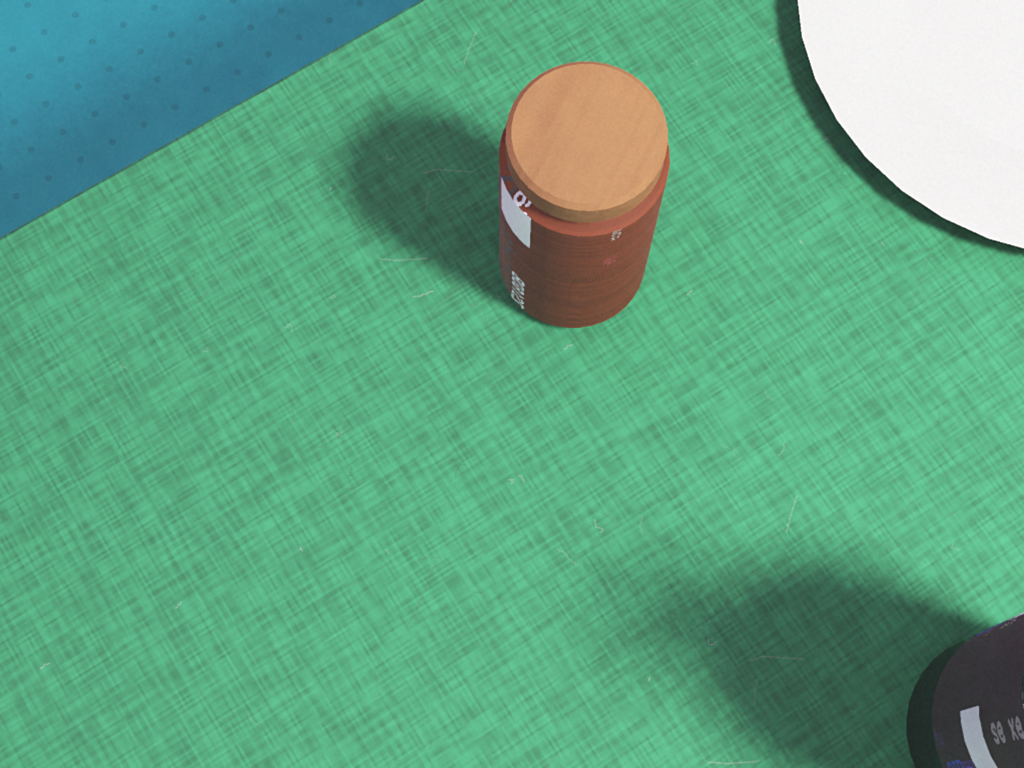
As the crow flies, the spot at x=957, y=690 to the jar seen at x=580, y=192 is 0.217 metres.
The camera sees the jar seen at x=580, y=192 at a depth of 0.562 metres.
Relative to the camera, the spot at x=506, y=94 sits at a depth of 0.716 metres.
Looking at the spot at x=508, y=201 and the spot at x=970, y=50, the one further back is the spot at x=970, y=50.
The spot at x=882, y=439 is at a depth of 0.674 metres.
